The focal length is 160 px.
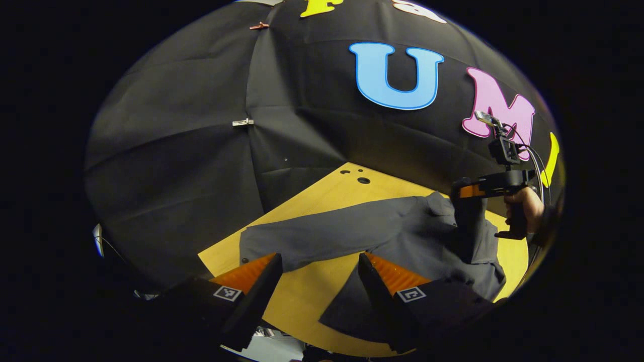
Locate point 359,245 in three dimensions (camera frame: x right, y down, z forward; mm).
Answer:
(89, 161, 350)

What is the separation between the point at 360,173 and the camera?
0.694 metres

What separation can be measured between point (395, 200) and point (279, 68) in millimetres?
829

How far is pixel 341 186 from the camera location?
59.3cm

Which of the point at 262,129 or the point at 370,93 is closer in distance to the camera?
the point at 370,93

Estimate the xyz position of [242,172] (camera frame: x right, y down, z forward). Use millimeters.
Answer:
(-376, -69, 690)

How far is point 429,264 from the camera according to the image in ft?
0.886

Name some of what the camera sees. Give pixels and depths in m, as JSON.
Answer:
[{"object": "dark grey collared shirt", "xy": [403, 237], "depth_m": 0.364}, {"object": "yellow wooden table", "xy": [312, 297], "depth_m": 0.230}]

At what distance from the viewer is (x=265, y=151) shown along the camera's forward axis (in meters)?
0.721

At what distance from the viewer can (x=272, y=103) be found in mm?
641

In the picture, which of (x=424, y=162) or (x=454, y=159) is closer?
(x=454, y=159)

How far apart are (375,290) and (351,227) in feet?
1.046

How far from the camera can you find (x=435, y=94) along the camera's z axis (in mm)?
345

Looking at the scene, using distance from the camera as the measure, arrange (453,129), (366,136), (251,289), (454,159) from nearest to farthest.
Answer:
1. (251,289)
2. (453,129)
3. (454,159)
4. (366,136)

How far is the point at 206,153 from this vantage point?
21.01 inches

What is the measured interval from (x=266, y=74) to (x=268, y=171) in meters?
0.557

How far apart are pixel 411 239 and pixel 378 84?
0.567 meters

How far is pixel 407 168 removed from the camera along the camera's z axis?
60.9 centimetres
